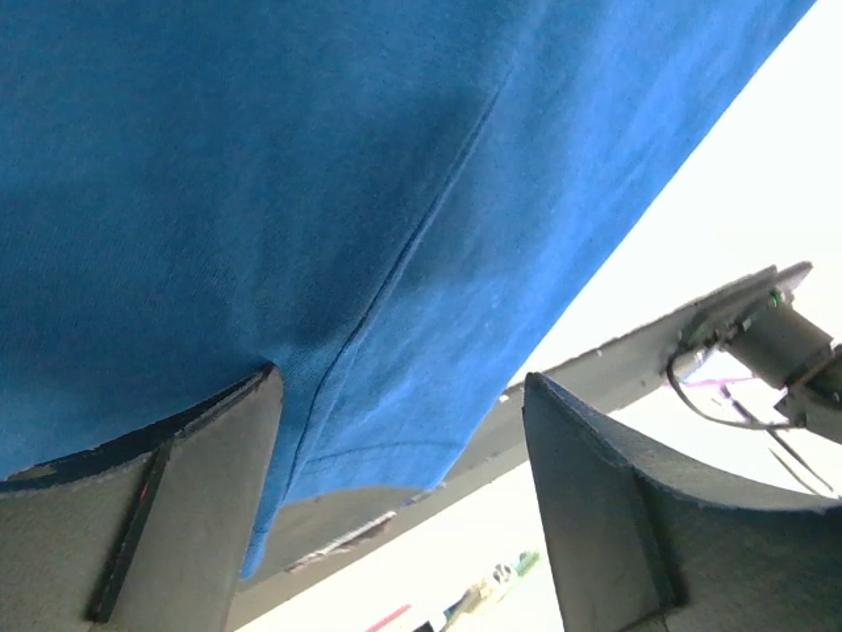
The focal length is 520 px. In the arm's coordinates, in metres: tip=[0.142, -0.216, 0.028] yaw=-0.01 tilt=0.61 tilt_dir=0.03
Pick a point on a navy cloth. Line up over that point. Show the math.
Navy cloth: at (361, 196)
Going straight down, the gripper lands at: (369, 343)
Gap right in the image ≈ 0.005 m
Gap up in the image ≈ 0.049 m
Image right, in the arm's axes = (cos(yaw), sin(yaw)) = (cos(-0.01), sin(-0.01)) = (1.000, -0.010)
Image up, in the arm's axes = (-sin(yaw), cos(yaw)) = (0.010, 1.000)
Move = gap right × image right + gap up × image up = 0.005 × (1.000, -0.010) + 0.049 × (0.010, 1.000) = (0.005, 0.049) m
Target = tip + move = (0.142, -0.216) + (0.005, 0.049) = (0.147, -0.167) m
Length of the move = √(0.005² + 0.049²) = 0.049 m
Already lined up (within 0.02 m)? 0.049 ≥ 0.02, so no
